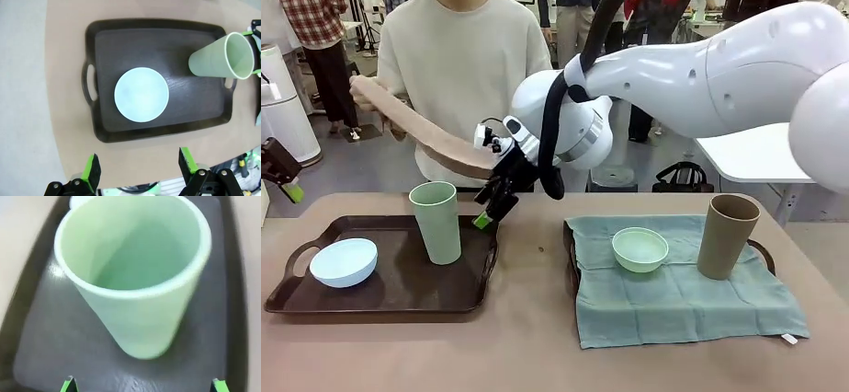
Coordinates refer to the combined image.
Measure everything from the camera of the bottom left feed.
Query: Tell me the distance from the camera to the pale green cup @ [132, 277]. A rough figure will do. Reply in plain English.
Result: Maybe 22 centimetres.
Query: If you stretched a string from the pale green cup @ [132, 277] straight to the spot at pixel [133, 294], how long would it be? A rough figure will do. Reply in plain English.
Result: It comes to 11 centimetres.
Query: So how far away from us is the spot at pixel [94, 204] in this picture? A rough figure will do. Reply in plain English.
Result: Close to 15 centimetres.
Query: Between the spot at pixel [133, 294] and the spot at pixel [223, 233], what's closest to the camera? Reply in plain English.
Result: It's the spot at pixel [133, 294].
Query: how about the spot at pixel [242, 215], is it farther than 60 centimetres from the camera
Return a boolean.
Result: False
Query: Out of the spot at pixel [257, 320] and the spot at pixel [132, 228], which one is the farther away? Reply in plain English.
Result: the spot at pixel [257, 320]
